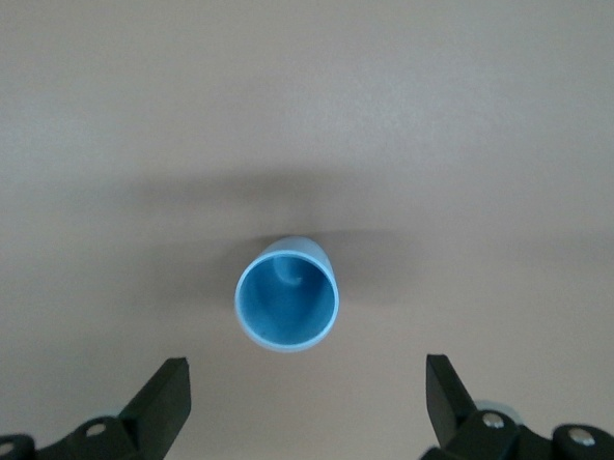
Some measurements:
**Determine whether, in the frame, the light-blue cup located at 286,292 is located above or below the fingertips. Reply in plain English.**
The light-blue cup located at 286,292 appears above the fingertips in the frame.

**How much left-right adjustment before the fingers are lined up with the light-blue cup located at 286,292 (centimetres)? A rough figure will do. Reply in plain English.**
Laterally, the light-blue cup located at 286,292 lies away from the gripper tips by 3 cm left.

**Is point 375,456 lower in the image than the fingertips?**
Yes.

